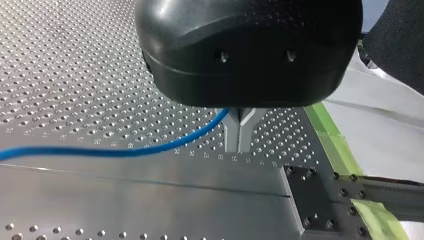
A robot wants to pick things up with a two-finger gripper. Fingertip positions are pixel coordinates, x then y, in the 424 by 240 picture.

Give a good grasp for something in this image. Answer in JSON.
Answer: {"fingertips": [[170, 140], [181, 154]]}

